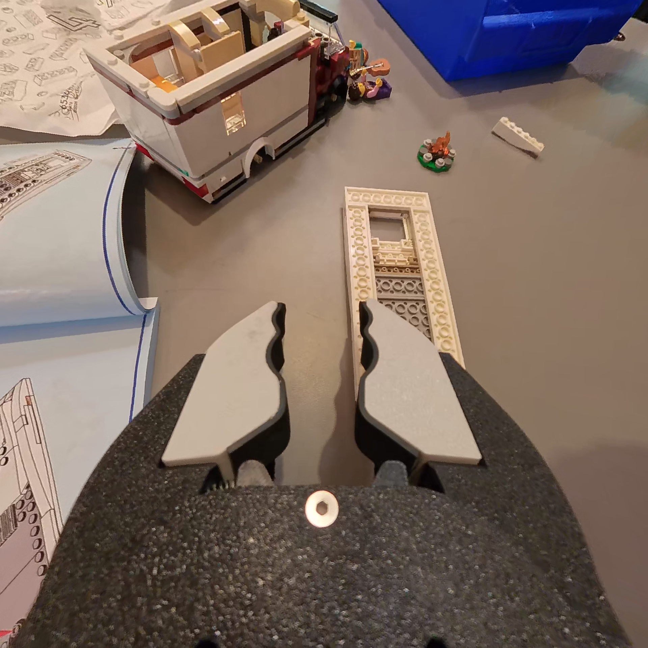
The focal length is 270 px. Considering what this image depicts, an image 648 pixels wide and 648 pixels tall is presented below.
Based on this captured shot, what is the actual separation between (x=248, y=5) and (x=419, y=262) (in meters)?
0.202

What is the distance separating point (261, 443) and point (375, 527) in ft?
0.108

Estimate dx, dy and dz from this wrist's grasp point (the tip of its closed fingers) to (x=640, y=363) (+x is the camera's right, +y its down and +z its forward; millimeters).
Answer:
(219, 37, 44)

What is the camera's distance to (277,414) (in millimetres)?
72

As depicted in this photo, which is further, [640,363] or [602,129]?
[602,129]

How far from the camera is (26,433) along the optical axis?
13.0 cm

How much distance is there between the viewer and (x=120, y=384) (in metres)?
0.142

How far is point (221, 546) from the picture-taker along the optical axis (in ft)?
0.147

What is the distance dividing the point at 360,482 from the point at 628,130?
1.471ft

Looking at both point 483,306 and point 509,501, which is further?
point 483,306

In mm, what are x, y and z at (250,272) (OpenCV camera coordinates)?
(-49, -35, 181)

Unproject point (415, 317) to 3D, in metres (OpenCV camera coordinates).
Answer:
(0.058, -0.004, 0.170)

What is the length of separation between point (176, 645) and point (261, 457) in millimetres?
36

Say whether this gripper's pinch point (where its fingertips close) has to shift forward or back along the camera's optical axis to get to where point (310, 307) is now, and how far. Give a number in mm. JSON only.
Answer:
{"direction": "forward", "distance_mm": 33}

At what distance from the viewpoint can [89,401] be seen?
0.451 feet

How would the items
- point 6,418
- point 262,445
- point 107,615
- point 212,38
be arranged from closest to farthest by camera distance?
point 107,615 < point 262,445 < point 6,418 < point 212,38

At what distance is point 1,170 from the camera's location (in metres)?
0.149

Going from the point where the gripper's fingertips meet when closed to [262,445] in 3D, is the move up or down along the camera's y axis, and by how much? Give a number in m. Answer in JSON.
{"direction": "down", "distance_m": 0.041}

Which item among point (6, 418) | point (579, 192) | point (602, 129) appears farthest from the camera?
point (602, 129)

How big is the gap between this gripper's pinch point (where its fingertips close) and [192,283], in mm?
90

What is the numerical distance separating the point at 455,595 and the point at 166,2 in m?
0.426

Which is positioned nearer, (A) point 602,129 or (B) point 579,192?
(B) point 579,192

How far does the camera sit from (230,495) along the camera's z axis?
5.1 cm

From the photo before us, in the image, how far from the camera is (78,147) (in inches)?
7.21

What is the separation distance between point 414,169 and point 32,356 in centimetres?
29.0

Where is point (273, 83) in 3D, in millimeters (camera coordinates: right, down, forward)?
(-32, -153, 173)

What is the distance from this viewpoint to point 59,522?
0.391 ft
